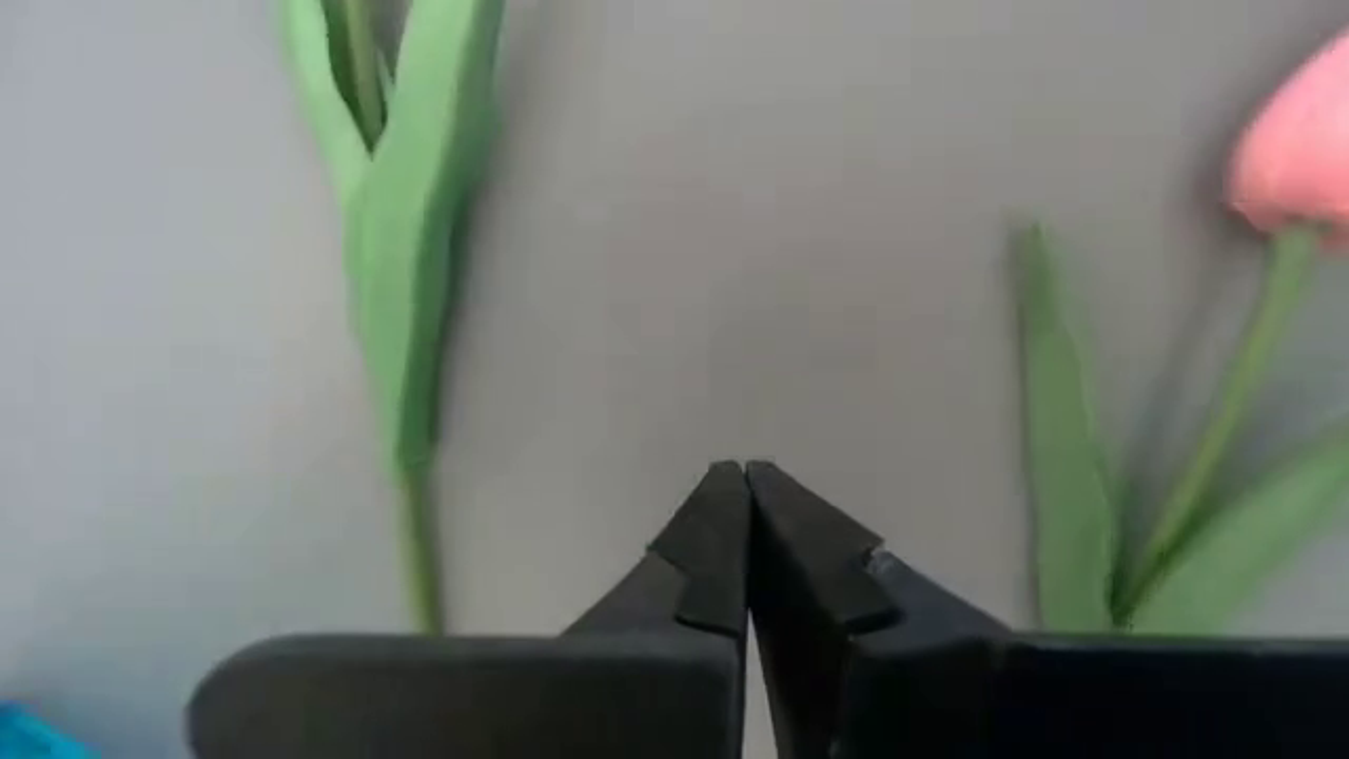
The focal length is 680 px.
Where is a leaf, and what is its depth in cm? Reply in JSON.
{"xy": [1065, 460], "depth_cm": 13.4}
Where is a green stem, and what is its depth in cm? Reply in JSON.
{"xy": [1295, 243], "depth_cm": 12.3}
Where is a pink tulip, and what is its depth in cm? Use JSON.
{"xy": [1291, 165], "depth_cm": 11.1}
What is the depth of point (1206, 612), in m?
0.13
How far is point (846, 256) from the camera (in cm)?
13.4
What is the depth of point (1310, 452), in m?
0.12
